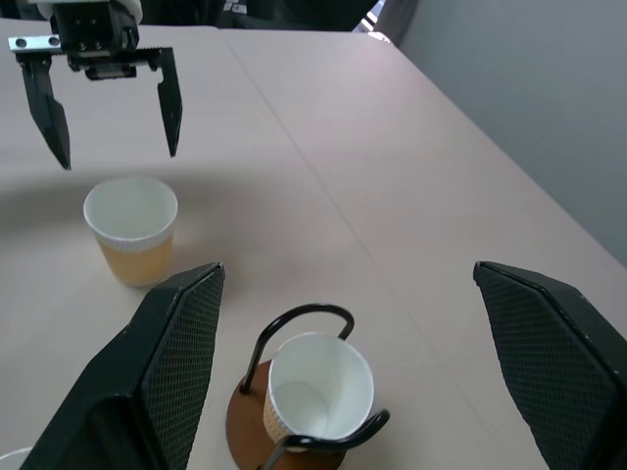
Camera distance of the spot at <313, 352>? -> 30 centimetres
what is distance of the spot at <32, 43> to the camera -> 26 centimetres
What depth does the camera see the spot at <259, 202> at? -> 48 centimetres
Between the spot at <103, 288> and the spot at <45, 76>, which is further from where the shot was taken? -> The spot at <103, 288>
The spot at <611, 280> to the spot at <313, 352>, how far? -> 51 centimetres
